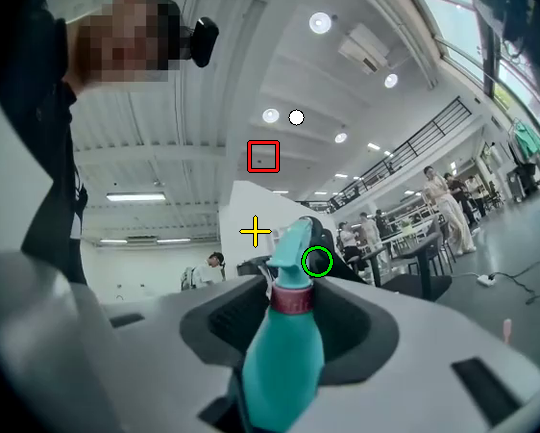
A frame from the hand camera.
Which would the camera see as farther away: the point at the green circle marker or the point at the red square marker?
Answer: Looks like the point at the red square marker.
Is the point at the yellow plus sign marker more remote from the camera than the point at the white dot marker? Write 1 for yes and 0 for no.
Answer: 0
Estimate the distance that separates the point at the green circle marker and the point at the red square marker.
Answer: roughly 5.67 meters
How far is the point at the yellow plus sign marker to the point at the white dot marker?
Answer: ~4.28 meters
